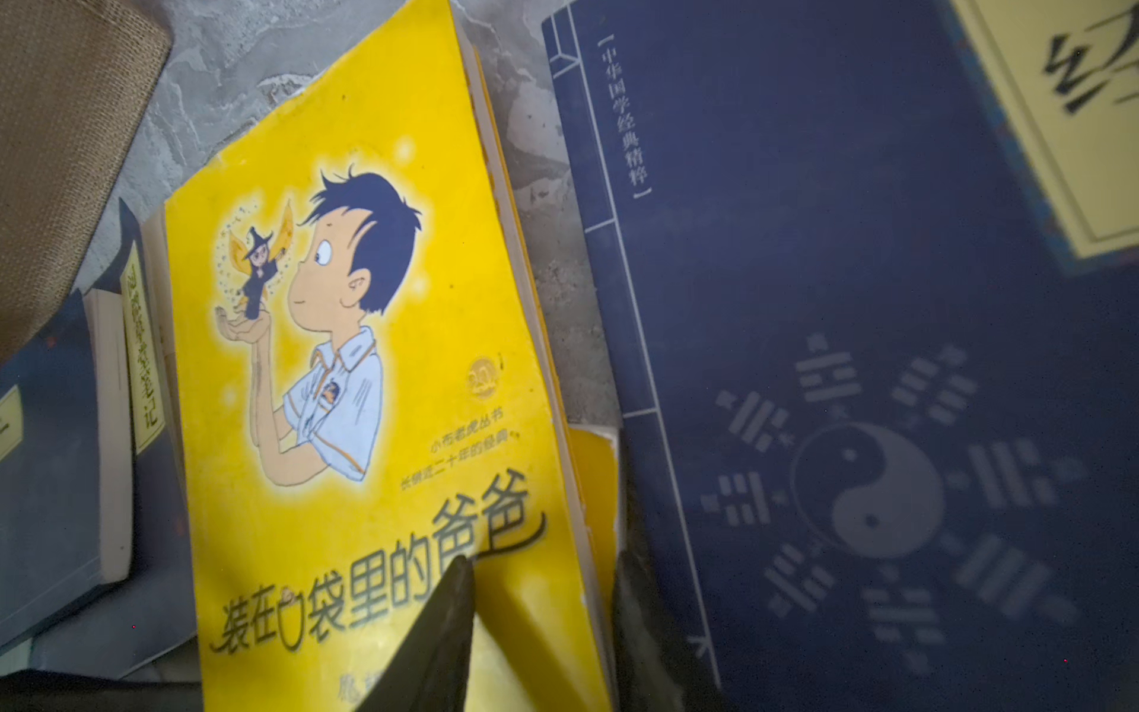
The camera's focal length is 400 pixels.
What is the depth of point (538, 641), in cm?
8.3
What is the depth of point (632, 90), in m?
0.111
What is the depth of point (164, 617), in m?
0.157
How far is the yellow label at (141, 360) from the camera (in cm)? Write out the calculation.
True span ~ 9.4 cm
Edges: (131, 249), (150, 442)
Span in the image = sqrt((150 - 131)**2 + (442 - 249)**2) = 194 px
Distance = focal length * true span / span in the image = 400 * 9.4 / 194 = 19.4 cm
